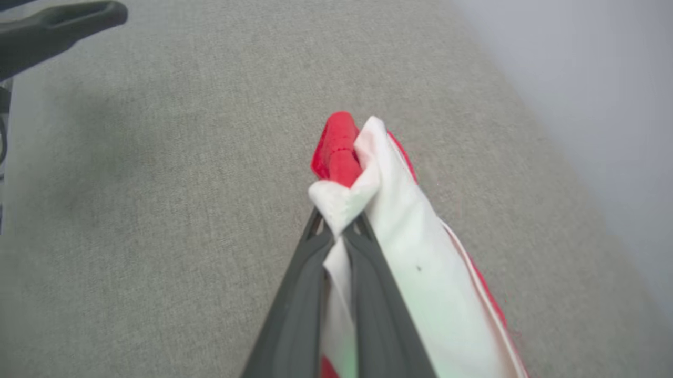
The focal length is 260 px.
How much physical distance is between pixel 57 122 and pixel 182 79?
0.359ft

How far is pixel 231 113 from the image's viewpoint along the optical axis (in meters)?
0.210

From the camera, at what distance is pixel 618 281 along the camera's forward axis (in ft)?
0.682

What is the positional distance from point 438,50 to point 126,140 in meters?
0.315

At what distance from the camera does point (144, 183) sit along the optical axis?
7.30 inches

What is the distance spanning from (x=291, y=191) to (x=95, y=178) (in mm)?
149

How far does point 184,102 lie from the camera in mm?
211

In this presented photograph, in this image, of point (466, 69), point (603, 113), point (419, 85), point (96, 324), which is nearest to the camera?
point (96, 324)

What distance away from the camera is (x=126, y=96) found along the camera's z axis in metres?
0.212

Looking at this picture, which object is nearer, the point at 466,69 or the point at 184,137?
the point at 184,137

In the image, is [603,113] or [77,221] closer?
[77,221]

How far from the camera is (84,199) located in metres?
0.182

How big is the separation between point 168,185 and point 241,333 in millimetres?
116

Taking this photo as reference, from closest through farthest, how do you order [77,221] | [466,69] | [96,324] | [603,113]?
[96,324]
[77,221]
[466,69]
[603,113]

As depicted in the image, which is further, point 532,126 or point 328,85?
point 532,126

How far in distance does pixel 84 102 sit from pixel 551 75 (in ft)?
1.843

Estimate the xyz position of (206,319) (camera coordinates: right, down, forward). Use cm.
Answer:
(-8.0, 8.3, 15.6)

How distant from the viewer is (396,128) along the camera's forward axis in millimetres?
224

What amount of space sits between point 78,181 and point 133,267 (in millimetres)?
86

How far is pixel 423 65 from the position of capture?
0.266 metres

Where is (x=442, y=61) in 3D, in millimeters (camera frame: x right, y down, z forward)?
(116, -136, 276)

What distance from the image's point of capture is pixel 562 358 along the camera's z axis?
171mm

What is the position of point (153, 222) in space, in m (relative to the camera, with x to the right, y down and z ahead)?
(-0.126, 0.026, 0.176)
